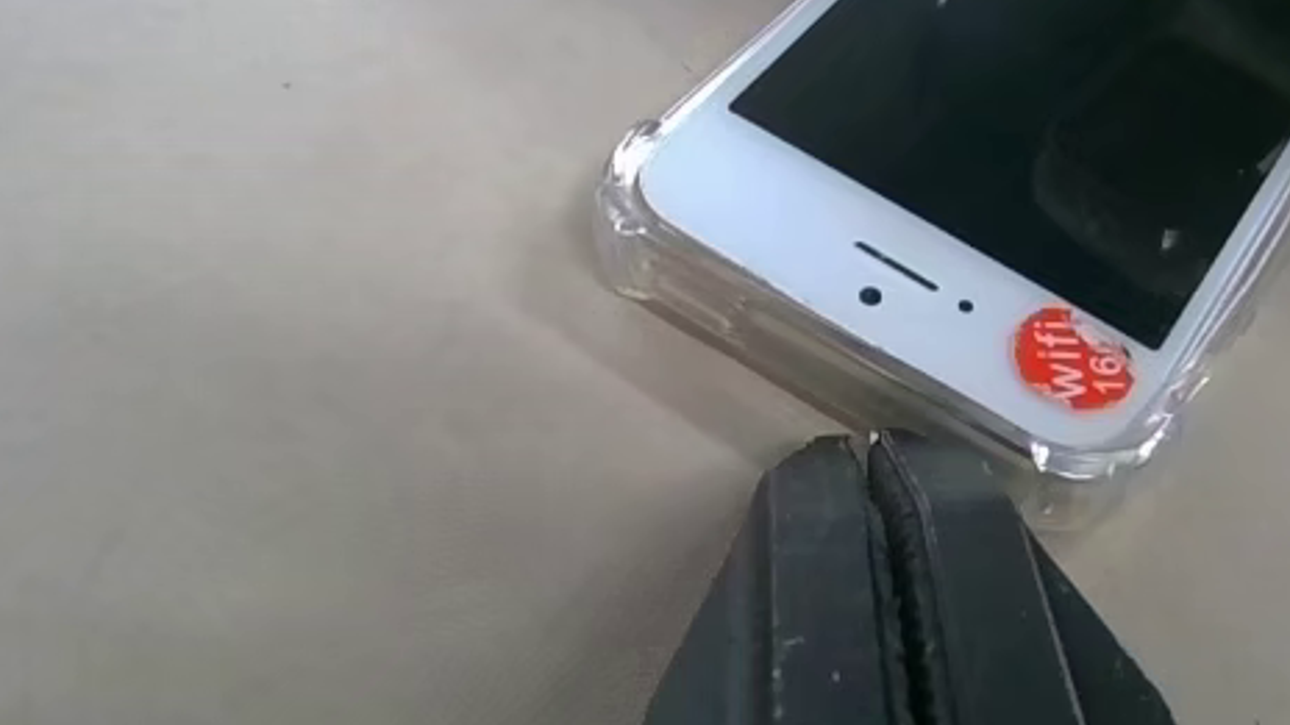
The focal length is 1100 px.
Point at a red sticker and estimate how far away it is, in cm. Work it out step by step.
Position in the image: (1082, 370)
Edges: (1019, 327), (1125, 399)
Apparent span = √((1125 - 1019)² + (399 - 327)²) = 128 px
True span ≈ 1.2 cm
Distance = focal length · true span / apparent span = 1100 · 1.2 / 128 = 10.3 cm
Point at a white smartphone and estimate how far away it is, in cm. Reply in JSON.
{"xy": [1021, 148], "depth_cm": 11.9}
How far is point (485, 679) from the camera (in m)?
0.091
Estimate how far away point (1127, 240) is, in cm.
11.3
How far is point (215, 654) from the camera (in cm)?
9.1
